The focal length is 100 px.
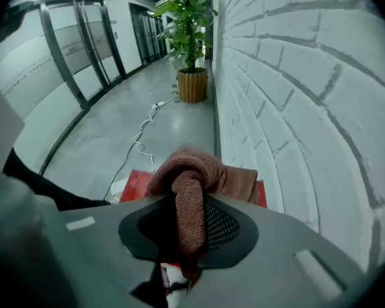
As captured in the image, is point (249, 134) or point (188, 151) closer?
point (188, 151)

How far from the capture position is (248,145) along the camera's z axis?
0.276m

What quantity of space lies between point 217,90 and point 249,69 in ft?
2.727

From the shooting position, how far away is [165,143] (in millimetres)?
878

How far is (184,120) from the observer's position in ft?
3.356

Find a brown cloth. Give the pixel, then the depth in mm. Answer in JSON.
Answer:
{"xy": [202, 171], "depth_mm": 99}

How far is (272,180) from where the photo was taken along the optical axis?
0.156 meters

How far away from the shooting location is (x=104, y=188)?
66.1cm

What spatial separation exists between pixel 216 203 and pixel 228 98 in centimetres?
60.4

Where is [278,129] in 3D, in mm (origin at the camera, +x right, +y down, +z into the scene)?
(154, -41, 145)

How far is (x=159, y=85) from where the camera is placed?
5.276ft

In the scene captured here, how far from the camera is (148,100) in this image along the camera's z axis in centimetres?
133.7

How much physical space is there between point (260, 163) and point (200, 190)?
18.4 cm

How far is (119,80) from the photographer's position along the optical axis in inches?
80.62

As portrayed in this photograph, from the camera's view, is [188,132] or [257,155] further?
[188,132]

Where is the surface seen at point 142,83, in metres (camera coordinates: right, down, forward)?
(-1.101, -1.546, 1.807)

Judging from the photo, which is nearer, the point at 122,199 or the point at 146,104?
the point at 122,199

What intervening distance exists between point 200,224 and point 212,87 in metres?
1.754
